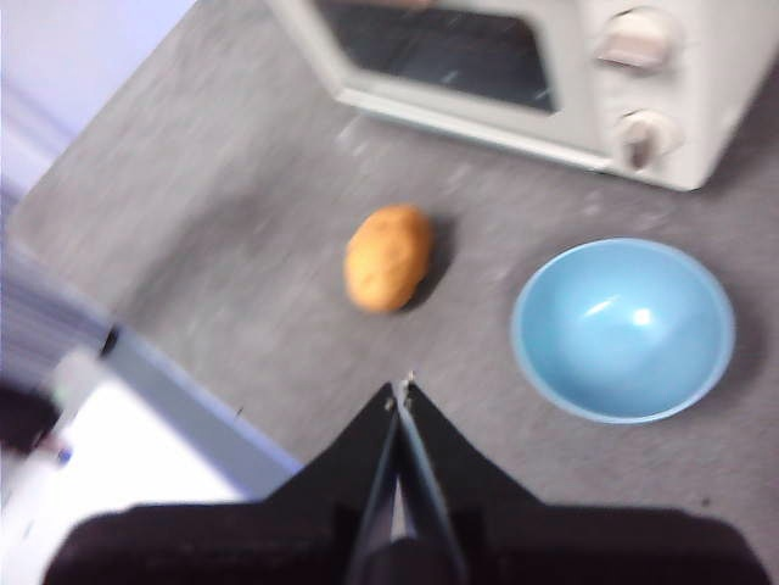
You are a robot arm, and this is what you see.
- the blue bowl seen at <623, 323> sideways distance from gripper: right 15.7cm
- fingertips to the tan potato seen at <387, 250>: 29.9cm
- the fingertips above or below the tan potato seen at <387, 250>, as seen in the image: below
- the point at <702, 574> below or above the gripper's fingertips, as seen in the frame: below
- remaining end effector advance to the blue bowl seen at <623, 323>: 23.3cm
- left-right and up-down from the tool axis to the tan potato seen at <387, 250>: left 0.8cm, then down 5.3cm
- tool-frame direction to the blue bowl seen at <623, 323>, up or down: down
